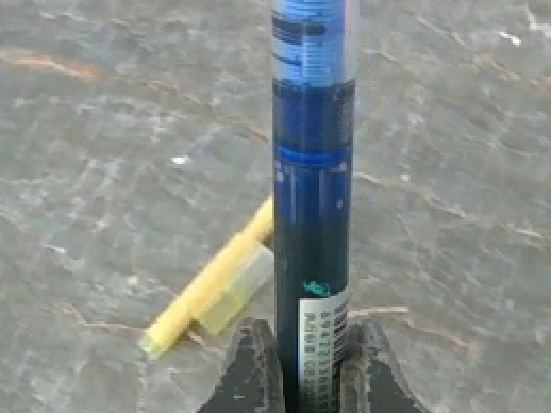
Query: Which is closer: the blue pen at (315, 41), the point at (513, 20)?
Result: The blue pen at (315, 41) is the nearer one.
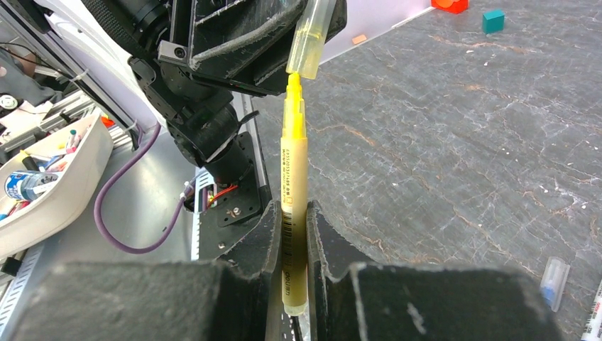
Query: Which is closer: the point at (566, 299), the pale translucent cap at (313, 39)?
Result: The pale translucent cap at (313, 39) is the nearer one.
